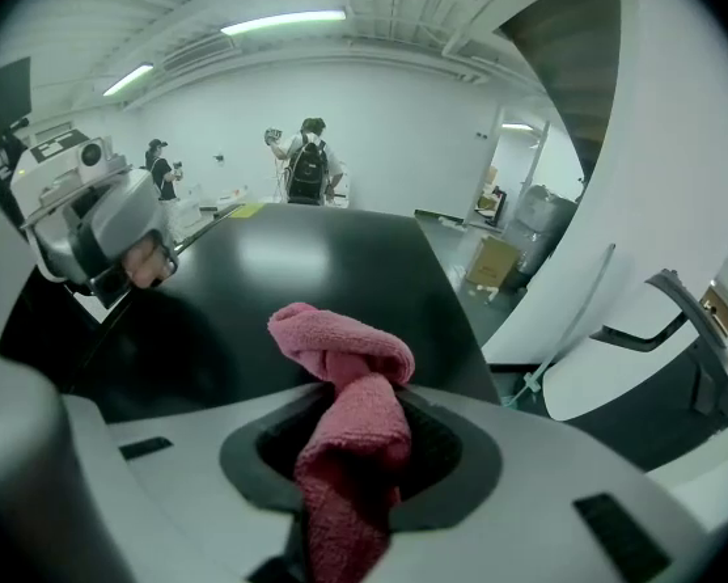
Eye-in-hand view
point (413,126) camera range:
95.5 in
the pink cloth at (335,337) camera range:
3.7 in
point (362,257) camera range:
10.1 in
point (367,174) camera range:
116.9 in
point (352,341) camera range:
3.7 in
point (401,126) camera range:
96.0 in
